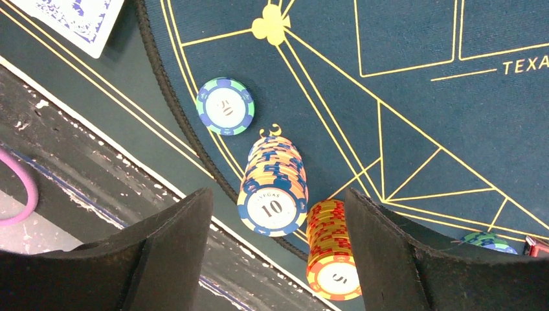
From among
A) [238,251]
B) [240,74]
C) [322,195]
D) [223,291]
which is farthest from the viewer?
[223,291]

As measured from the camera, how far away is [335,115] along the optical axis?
0.204m

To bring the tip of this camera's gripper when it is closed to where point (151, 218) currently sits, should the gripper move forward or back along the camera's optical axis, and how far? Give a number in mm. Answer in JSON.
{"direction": "back", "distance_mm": 48}

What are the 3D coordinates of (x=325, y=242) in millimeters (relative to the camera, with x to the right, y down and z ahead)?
(31, 55, 187)

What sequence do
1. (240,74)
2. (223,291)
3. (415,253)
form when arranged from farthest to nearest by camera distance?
(223,291)
(240,74)
(415,253)

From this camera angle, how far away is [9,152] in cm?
24.3

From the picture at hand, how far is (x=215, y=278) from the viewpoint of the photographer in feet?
0.944

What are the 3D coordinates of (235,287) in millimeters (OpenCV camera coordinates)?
(-46, 133, 291)

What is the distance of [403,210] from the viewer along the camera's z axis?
23.2cm

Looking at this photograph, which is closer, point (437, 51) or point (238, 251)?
point (437, 51)

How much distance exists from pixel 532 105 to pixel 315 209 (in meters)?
0.167

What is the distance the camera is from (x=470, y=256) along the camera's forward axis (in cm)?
6.1

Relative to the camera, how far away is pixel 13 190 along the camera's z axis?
25.8 cm

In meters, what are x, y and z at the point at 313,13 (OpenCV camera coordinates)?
(0.021, -0.093, 0.178)

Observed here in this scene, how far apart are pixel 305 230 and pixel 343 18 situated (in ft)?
0.556

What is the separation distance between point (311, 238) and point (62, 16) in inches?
8.82

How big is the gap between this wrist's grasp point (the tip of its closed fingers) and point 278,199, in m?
0.011

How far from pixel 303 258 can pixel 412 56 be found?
19.0 centimetres

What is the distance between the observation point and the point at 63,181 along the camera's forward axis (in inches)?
9.96

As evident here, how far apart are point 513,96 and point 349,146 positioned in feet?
0.370

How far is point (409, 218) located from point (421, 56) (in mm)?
128

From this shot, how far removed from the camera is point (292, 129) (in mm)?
211

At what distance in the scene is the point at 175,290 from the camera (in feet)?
0.317

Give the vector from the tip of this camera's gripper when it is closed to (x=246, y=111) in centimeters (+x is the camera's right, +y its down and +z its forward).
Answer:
(-2.1, -5.9, 4.7)

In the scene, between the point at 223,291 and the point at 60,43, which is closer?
the point at 60,43

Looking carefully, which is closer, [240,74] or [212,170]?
[240,74]

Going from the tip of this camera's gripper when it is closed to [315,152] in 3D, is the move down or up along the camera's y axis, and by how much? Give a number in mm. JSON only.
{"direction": "up", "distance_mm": 31}
